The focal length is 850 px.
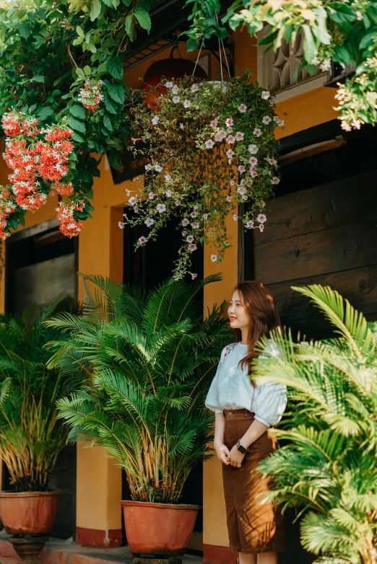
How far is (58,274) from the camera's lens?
8.53 meters

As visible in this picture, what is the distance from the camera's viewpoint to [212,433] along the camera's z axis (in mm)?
5539

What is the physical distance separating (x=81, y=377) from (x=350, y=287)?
2.26 metres

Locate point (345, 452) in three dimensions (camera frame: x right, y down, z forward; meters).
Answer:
(0.63, 0.69, 3.40)

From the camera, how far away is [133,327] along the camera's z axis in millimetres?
5422

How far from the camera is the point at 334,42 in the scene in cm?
352

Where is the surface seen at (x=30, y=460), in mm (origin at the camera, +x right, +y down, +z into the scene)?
(-1292, 1464, 6922)

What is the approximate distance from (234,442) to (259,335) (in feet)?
1.96

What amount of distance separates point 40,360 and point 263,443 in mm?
2959

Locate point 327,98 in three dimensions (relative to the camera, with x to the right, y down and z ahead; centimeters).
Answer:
(88, -116, 535)

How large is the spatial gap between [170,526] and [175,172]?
220cm

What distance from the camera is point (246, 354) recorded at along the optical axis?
4645 millimetres

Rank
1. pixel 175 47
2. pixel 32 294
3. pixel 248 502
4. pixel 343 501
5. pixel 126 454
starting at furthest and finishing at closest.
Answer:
pixel 32 294
pixel 175 47
pixel 126 454
pixel 248 502
pixel 343 501

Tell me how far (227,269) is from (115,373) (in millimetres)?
1202

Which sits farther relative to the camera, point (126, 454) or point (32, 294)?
point (32, 294)

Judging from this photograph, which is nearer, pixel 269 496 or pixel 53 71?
pixel 269 496

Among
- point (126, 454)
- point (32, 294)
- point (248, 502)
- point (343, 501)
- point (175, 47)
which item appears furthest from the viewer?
point (32, 294)

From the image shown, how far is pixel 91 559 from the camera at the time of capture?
22.0ft

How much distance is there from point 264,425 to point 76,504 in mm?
3640

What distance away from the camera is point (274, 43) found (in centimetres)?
336

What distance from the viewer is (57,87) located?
5750mm

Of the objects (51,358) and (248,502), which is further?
(51,358)

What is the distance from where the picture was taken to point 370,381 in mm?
3393
